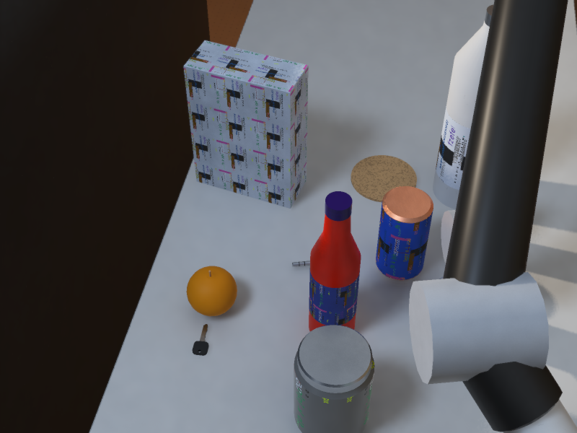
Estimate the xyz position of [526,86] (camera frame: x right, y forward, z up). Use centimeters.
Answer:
(18.0, 63.6, 9.8)

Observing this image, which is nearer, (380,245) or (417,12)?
(380,245)

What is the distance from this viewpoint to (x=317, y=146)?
1.335 metres

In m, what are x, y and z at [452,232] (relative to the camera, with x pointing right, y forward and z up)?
(0.124, 0.633, -0.012)

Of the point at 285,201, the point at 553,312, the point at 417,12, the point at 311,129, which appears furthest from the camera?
the point at 417,12

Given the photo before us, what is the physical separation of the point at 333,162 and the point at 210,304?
357 millimetres

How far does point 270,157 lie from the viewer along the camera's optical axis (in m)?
1.180

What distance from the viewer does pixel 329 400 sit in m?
0.898

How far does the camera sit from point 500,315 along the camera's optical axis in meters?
0.579

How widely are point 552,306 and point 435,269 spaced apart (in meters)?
0.160

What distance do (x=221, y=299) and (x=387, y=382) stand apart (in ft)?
0.760

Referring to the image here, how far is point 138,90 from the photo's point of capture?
1791 millimetres

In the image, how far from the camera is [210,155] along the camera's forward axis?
4.023 feet

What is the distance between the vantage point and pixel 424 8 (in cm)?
160.8

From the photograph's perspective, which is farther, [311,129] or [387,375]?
[311,129]

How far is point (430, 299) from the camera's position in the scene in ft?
1.918

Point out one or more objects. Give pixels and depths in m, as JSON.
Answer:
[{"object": "box", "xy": [248, 122], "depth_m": 1.149}, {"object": "can", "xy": [403, 232], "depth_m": 1.071}]

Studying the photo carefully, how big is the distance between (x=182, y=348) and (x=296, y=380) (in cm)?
20.5
